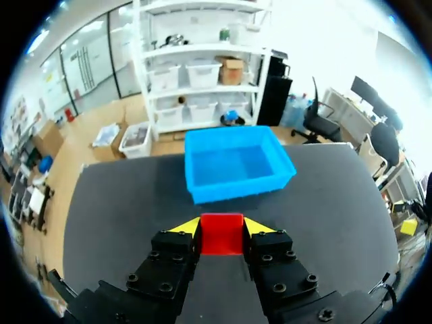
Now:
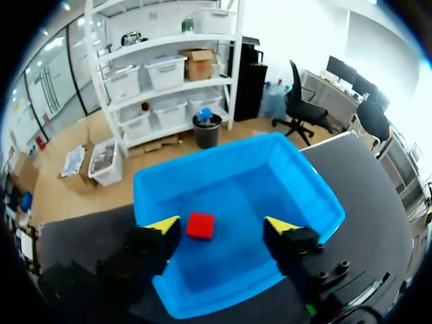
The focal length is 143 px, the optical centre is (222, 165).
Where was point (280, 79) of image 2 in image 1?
[304, 93]
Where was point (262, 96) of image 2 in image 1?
[285, 107]
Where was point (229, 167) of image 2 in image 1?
[236, 141]
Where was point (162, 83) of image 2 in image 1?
[198, 83]
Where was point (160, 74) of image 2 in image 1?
[198, 75]
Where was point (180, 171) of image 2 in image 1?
[210, 136]
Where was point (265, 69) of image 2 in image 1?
[290, 83]
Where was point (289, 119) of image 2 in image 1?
[308, 132]
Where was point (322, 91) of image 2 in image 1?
[344, 110]
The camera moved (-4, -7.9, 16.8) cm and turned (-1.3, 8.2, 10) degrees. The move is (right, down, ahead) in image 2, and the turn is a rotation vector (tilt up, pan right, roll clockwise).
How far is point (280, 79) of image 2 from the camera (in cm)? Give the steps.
In image 1: (304, 93)
Lens distortion: too large to triangulate
Depth by eye ≈ 165.6 cm
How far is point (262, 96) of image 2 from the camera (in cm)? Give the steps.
In image 1: (285, 107)
Lens distortion: too large to triangulate
Depth by eye ≈ 148.7 cm
